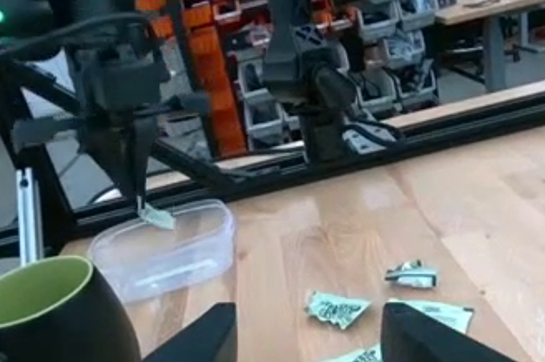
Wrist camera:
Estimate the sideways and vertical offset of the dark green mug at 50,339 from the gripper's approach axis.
left 13.1cm, then down 11.4cm

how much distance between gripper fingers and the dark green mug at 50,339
24.7cm

